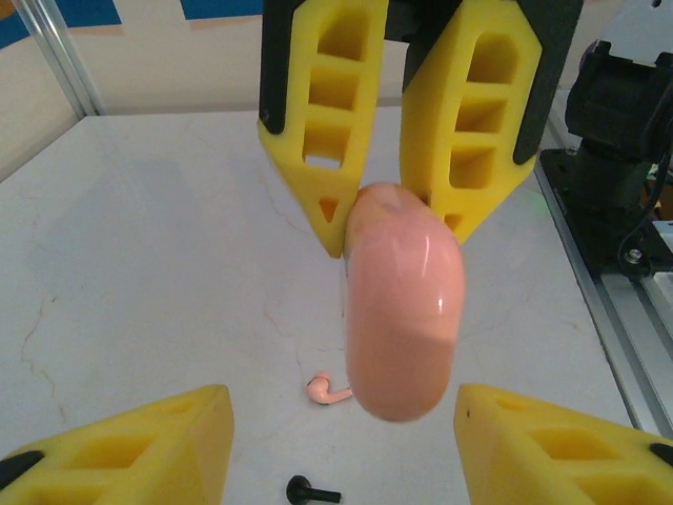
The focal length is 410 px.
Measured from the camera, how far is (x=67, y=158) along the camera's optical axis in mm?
606

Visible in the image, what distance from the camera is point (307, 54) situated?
0.284ft

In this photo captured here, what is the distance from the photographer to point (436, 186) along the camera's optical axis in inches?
3.92

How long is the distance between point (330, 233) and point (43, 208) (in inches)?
21.65

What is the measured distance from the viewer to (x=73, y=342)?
0.35 meters

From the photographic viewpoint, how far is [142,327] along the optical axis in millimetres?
356

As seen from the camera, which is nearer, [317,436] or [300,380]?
[317,436]

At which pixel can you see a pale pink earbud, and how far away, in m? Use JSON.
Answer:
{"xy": [320, 390], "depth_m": 0.288}

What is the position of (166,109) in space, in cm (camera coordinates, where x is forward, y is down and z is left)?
(75.2, -25.6, 31.3)

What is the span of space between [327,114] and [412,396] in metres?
0.06

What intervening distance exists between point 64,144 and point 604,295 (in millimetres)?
742

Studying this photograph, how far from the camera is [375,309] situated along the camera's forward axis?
0.236ft

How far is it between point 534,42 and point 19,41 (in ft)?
2.66

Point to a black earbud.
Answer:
(312,490)

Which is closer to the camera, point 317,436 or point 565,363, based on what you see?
point 317,436

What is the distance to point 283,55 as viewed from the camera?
87 mm

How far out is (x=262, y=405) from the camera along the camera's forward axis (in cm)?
29.4

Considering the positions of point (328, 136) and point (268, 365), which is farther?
point (268, 365)

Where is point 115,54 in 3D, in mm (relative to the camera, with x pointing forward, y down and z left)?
(695, -333, 378)
